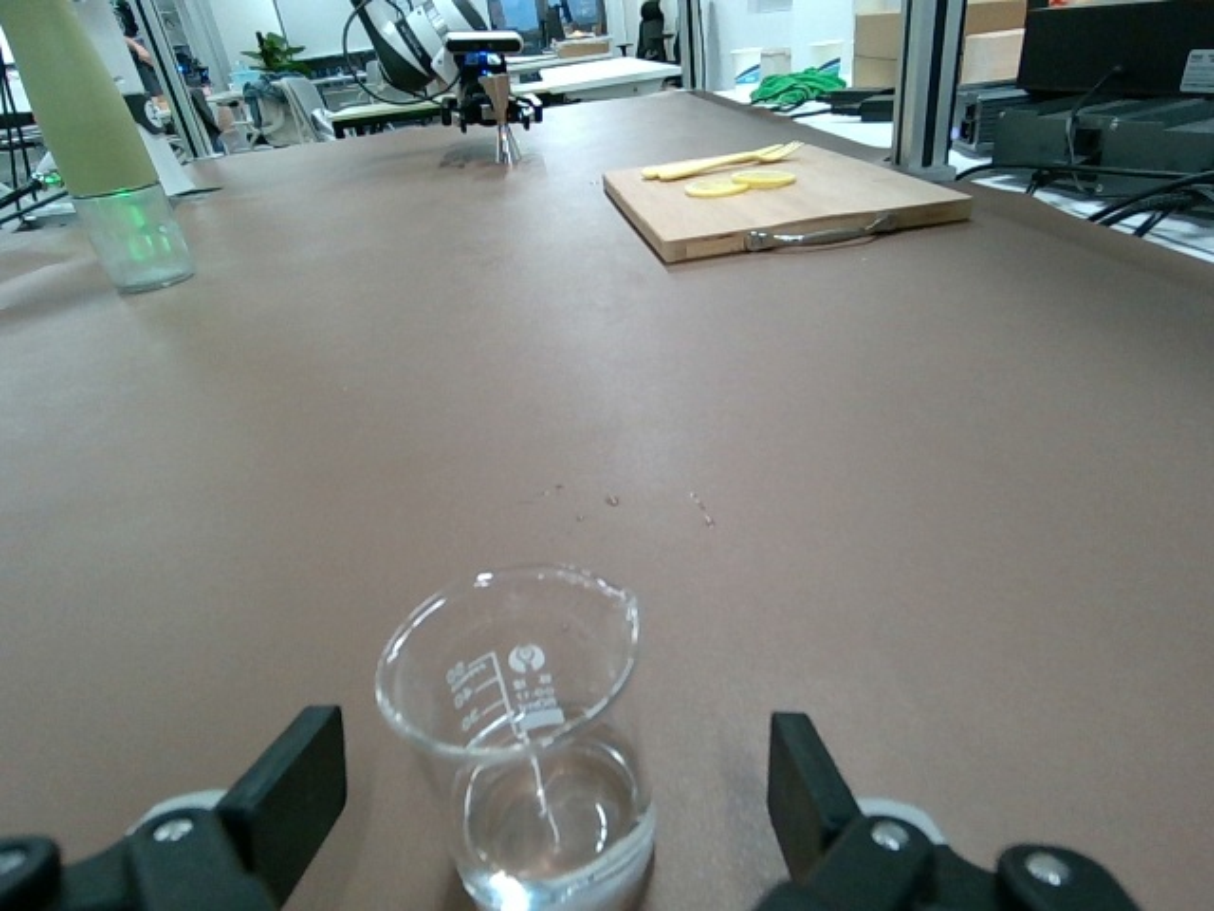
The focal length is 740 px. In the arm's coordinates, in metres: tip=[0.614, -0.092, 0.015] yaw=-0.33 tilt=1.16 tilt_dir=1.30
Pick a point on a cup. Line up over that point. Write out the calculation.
Cup: pixel (503, 678)
Spot straight below the gripper: (576, 780)
Offset right in the image ≈ -0.019 m
Offset up in the image ≈ 0.023 m
Image right, in the arm's axes = (cos(yaw), sin(yaw)) = (cos(-0.33), sin(-0.33)) = (0.946, -0.324)
Image up, in the arm's axes = (-sin(yaw), cos(yaw)) = (0.324, 0.946)
Move = offset right × image right + offset up × image up = -0.019 × (0.946, -0.324) + 0.023 × (0.324, 0.946) = (-0.011, 0.028) m
Target = tip + move = (0.614, -0.092) + (-0.011, 0.028) = (0.603, -0.064) m
Distance to move = √((-0.011)² + 0.028²) = 0.030 m
Lined up already (within 0.02 m)? 0.030 ≥ 0.02, so no
